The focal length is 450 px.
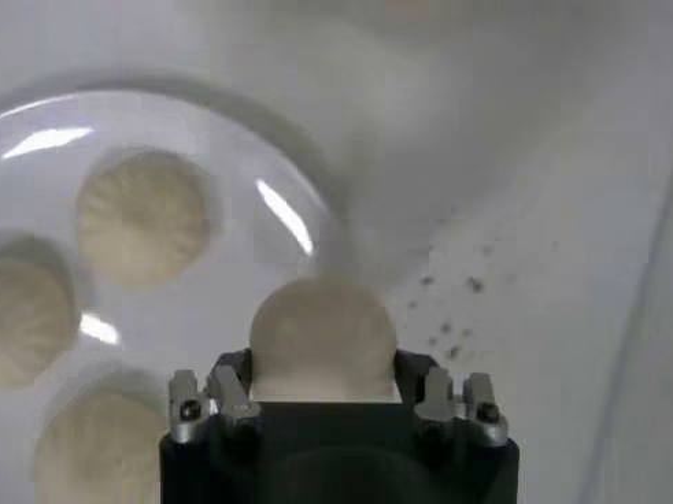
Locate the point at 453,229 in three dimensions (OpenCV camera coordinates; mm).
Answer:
(95, -19, 379)

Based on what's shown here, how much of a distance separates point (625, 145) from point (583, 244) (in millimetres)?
97

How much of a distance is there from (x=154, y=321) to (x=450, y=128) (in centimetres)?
27.8

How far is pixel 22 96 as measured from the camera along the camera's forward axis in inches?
11.40

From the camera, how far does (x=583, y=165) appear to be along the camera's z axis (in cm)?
40.9

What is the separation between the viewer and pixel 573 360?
1.364 feet

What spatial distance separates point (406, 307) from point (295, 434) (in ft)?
0.776

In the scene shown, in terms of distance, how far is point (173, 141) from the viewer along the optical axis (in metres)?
0.300

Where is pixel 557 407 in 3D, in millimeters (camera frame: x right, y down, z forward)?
(196, 139, 414)

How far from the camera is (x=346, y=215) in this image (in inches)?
13.96

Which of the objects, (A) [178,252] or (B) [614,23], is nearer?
(A) [178,252]

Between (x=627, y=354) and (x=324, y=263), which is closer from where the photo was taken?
(x=324, y=263)

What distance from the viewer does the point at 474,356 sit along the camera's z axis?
1.282 ft

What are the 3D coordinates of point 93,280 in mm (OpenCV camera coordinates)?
(-173, 20, 306)

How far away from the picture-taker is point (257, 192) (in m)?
0.317

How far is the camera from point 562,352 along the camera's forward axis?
41.3 cm

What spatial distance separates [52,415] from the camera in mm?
302

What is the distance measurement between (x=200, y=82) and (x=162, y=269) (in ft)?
0.455

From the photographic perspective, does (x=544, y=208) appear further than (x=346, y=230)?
Yes

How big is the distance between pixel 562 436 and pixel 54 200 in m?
0.460

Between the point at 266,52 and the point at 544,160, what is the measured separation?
0.250 meters
